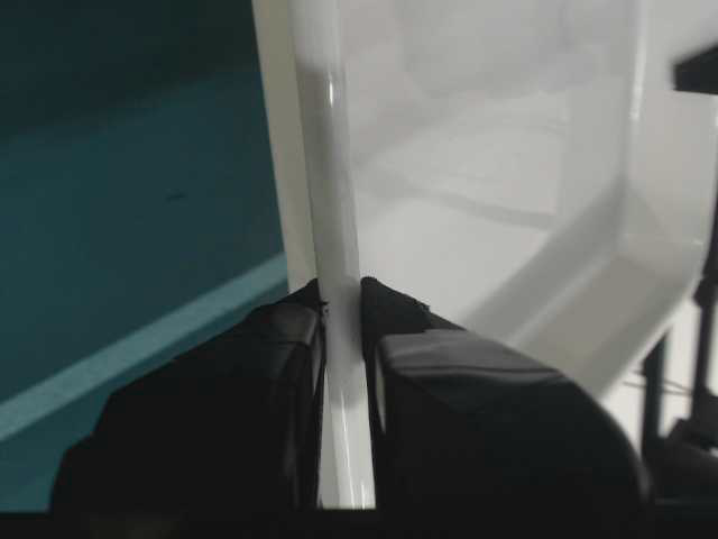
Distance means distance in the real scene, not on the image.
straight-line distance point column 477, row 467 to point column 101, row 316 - 18.4 cm
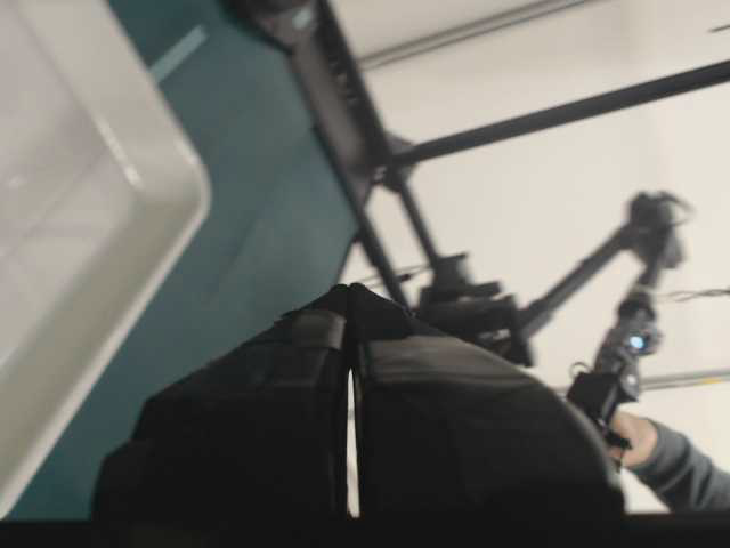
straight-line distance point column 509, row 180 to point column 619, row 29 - 32.1 cm
